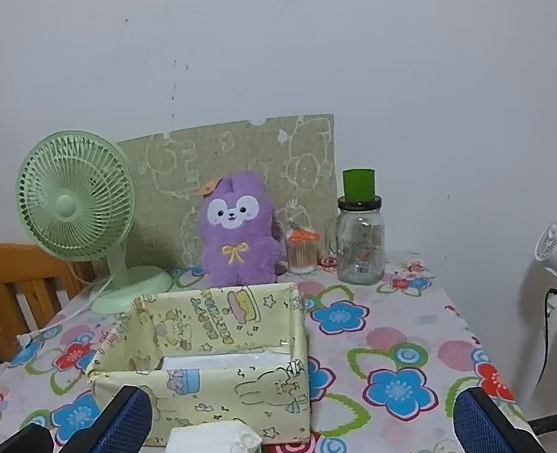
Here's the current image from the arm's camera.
[INFO] the purple plush toy located at (x=237, y=229) camera depth: 61.2 centimetres
[INFO] the green fan located at (x=79, y=213) camera depth: 49.8 centimetres
[INFO] pixel (x=377, y=400) depth estimate: 33.4 centimetres
[INFO] camera range to pixel (x=331, y=325): 48.5 centimetres
[INFO] the pale yellow cartoon-print box located at (x=210, y=389) range from camera: 26.5 centimetres
[INFO] camera range to pixel (x=288, y=394): 26.9 centimetres
